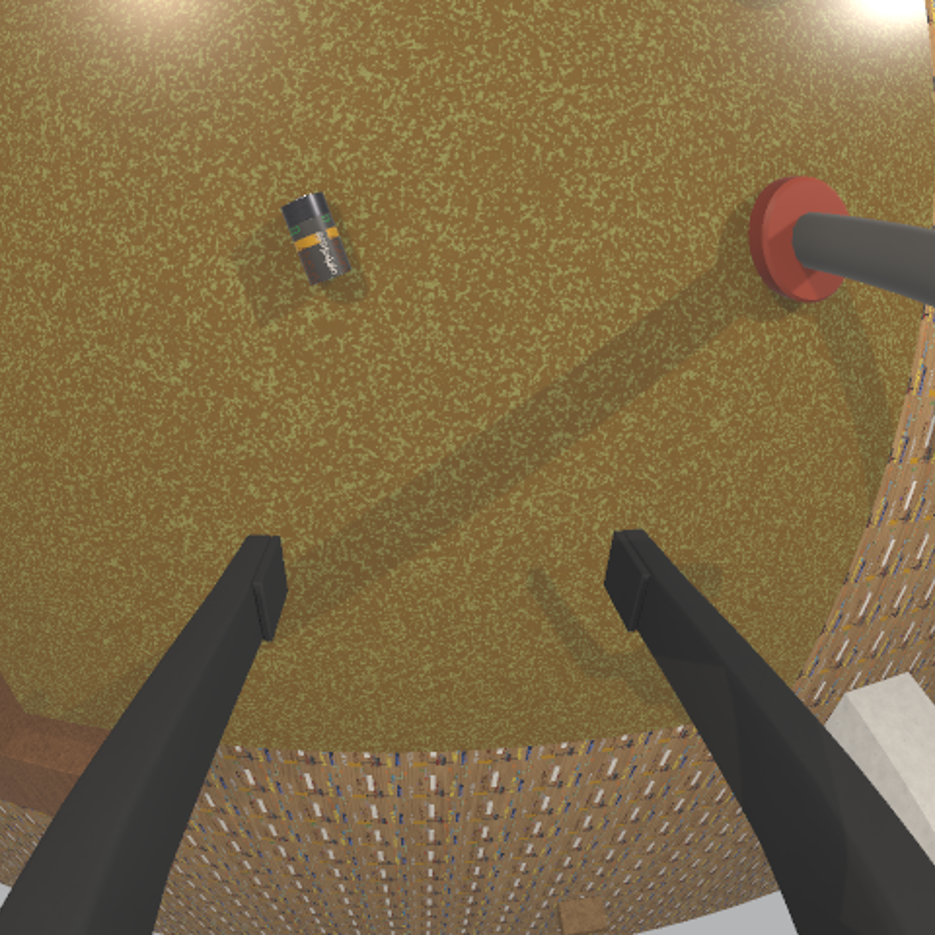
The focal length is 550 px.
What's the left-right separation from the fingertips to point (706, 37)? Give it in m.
It's 0.183m right.
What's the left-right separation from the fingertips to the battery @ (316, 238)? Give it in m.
It's 0.061m left.
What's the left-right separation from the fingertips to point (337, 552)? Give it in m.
It's 0.063m left.
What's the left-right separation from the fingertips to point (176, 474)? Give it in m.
It's 0.179m left.
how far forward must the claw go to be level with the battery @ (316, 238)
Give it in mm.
The battery @ (316, 238): 194mm.
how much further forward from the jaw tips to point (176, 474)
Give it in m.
About 0.226m, forward only.
